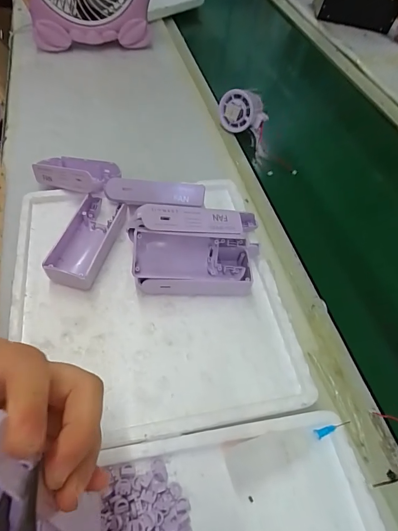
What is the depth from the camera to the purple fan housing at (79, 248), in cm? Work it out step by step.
Opposite edges: (107, 199), (62, 284)
Real size across the line of sight: about 9.9 cm
Size in pixels = sqrt((107 - 62)^2 + (284 - 199)^2) = 96 px
Focal length: about 330 px
Distance = focal length * real size / size in pixels = 330 * 9.9 / 96 = 34.0 cm
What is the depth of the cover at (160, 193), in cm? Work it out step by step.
Opposite edges: (104, 190), (204, 197)
Real size across the line of sight: about 10.9 cm
Size in pixels = sqrt((204 - 104)^2 + (197 - 190)^2) = 100 px
Distance = focal length * real size / size in pixels = 330 * 10.9 / 100 = 36.0 cm
